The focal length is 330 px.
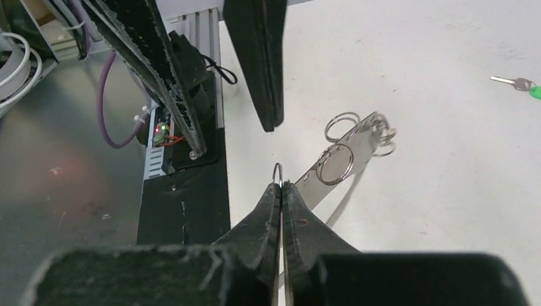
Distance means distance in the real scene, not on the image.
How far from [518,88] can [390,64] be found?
187 mm

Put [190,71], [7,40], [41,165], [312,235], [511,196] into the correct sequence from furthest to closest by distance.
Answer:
1. [7,40]
2. [41,165]
3. [190,71]
4. [511,196]
5. [312,235]

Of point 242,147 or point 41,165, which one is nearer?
point 242,147

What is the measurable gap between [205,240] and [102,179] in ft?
0.678

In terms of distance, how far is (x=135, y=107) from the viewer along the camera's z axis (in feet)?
1.917

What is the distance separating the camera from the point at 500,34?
1.715ft

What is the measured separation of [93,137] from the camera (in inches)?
22.14

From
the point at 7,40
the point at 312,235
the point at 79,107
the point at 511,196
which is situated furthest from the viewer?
the point at 7,40

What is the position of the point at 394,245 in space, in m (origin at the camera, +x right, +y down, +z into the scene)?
(0.144, 0.108, 0.371)

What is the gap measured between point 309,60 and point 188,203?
31.6 centimetres

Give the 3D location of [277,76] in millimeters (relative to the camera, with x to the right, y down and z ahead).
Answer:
(3, -32, 135)

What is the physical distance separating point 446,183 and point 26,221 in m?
0.587

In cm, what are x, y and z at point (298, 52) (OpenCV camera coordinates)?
(5.1, -18.1, 58.6)

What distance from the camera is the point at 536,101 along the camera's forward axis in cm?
43.9

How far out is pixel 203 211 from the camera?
0.443m

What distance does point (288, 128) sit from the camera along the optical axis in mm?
494

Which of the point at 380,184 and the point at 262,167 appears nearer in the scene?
the point at 380,184

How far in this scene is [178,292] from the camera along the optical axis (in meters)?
0.031

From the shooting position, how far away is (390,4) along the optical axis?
616mm

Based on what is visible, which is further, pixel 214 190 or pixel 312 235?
pixel 214 190

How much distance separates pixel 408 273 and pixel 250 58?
0.120 m

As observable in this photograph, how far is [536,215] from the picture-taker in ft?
1.175

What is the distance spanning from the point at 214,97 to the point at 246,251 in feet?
1.620
